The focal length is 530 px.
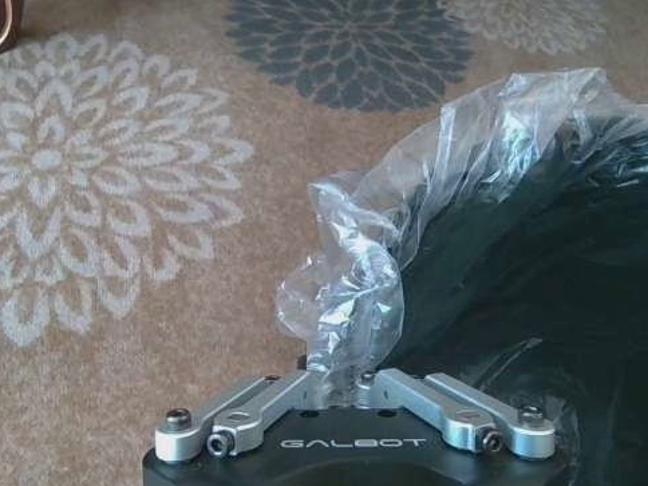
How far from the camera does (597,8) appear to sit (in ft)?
3.111

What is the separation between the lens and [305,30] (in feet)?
2.566

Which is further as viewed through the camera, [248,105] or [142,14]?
[142,14]

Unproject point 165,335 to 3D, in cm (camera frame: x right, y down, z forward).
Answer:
(-14.7, 8.6, 48.6)

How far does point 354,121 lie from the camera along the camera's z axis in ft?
2.257

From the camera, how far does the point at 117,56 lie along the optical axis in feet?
2.254

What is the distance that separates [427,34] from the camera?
32.46 inches

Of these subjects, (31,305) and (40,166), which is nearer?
(31,305)

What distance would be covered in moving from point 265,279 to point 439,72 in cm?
43.6

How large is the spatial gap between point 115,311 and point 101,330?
2.2cm

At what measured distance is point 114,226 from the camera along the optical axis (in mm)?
542

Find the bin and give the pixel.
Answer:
(575,315)

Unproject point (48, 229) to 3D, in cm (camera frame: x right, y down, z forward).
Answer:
(-28.0, -1.4, 52.8)

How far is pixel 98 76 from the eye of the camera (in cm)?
66.1

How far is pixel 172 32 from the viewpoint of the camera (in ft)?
2.404

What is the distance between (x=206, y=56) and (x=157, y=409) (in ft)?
1.570

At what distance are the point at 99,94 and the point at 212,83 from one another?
14.0 cm

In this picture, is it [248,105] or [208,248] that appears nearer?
[208,248]
